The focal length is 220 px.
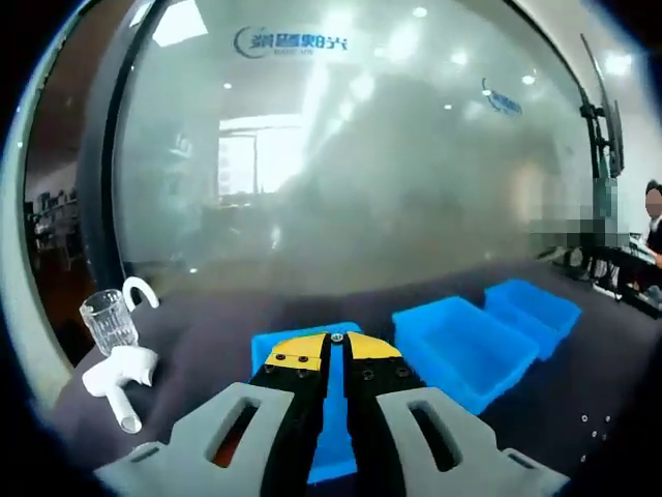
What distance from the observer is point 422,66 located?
36.7 cm

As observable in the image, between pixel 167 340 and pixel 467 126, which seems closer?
pixel 167 340

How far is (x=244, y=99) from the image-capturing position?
0.317 meters

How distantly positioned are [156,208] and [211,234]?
138 mm

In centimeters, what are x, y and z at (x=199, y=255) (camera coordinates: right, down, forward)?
(-26.8, 3.2, 36.6)

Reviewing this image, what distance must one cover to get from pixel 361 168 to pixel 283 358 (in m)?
0.375

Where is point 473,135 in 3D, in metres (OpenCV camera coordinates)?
(0.347, -0.263, 0.437)

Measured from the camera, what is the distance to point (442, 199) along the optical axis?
454 mm

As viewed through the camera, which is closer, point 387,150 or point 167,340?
point 167,340

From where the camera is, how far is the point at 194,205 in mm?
344

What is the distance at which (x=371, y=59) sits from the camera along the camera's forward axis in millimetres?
343

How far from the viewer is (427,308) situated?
26.7 centimetres

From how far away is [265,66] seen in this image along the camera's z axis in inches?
12.07

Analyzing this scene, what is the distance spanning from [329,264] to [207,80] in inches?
17.76

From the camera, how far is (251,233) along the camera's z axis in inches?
15.04

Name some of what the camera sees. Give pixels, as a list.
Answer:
- frosted glass wall (341, 155)
- glass mug (109, 319)

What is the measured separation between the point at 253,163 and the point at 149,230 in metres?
0.265

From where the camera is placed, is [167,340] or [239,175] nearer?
[167,340]
